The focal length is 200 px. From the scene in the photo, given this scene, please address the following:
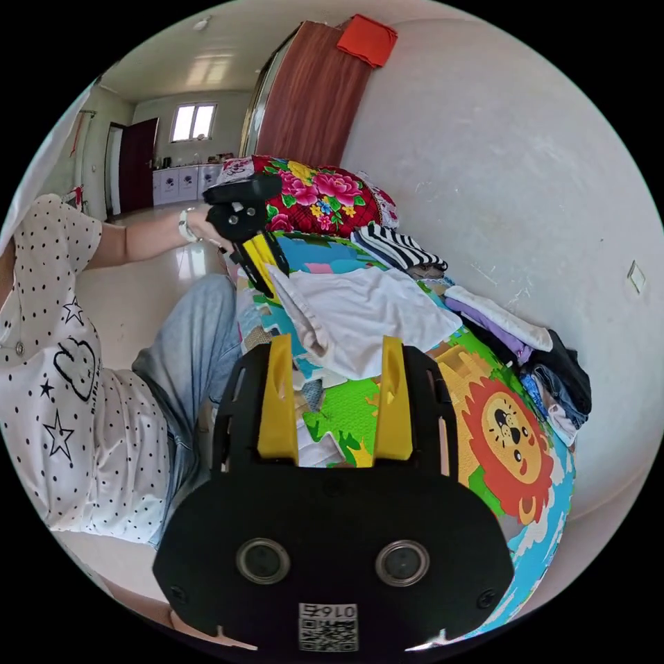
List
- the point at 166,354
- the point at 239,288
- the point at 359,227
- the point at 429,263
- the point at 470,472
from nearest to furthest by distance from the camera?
the point at 470,472
the point at 166,354
the point at 239,288
the point at 429,263
the point at 359,227

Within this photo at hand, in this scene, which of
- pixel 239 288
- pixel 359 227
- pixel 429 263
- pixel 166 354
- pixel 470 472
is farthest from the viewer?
pixel 359 227

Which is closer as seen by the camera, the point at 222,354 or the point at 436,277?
the point at 222,354

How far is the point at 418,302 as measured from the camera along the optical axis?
68.7 cm

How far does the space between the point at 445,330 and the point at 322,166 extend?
149.9cm

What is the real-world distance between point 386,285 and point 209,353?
638mm

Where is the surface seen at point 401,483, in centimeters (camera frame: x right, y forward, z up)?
(2.0, 4.3, -4.3)

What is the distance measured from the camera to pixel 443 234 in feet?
3.517

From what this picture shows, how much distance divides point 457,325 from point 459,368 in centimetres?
25.2

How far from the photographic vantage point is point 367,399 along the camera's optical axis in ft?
1.177

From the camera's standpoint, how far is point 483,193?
0.765 metres

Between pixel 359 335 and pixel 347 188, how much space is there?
1.114 metres

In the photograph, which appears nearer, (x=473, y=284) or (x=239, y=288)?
(x=239, y=288)

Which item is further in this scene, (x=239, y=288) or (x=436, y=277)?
(x=436, y=277)

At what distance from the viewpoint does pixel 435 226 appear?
3.598ft

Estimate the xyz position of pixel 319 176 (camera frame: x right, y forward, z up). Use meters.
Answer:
(-0.084, 1.048, 1.014)

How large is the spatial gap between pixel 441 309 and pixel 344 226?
0.707 m

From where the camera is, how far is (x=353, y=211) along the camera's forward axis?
1.055m

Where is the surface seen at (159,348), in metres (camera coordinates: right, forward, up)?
(-0.507, 0.444, -0.045)

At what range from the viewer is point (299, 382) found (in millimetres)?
338

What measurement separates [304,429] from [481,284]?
123.4 centimetres

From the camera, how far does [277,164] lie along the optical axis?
0.907 m

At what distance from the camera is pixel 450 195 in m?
0.935
